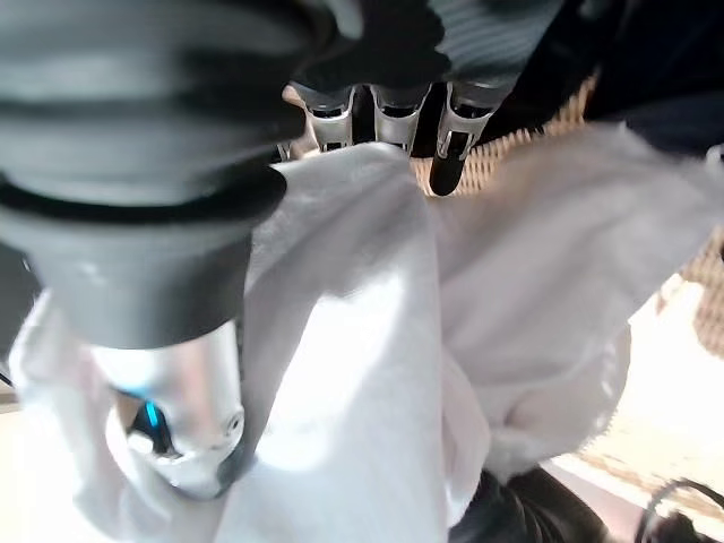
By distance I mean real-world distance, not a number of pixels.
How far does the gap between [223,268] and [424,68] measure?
6.5 cm

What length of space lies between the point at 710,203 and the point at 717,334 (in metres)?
0.15

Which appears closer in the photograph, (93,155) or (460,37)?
(93,155)

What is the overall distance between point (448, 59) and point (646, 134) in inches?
6.81

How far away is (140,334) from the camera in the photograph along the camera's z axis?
0.06 meters

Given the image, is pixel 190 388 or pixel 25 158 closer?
pixel 25 158

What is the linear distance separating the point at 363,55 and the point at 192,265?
5.7 centimetres

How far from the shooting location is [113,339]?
0.208ft

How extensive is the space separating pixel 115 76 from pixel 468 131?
0.334 ft

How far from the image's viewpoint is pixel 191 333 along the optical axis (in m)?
0.07

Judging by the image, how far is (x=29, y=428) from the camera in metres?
0.08

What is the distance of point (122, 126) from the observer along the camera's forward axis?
4.4 cm

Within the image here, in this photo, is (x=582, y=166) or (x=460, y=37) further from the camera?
(x=582, y=166)

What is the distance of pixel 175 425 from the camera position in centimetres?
7.1

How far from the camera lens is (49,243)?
0.05m

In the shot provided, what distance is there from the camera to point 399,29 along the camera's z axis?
7.1 cm

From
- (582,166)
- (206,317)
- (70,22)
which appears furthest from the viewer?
(582,166)

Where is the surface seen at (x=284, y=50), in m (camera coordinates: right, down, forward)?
(-0.008, -0.033, 0.049)

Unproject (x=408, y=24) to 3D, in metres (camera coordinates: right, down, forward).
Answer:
(0.012, -0.051, 0.070)

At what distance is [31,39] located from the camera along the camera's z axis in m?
0.04

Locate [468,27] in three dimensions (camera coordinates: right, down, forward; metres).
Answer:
(0.025, -0.053, 0.072)

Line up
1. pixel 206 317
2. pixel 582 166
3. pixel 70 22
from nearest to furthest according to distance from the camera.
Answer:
1. pixel 70 22
2. pixel 206 317
3. pixel 582 166
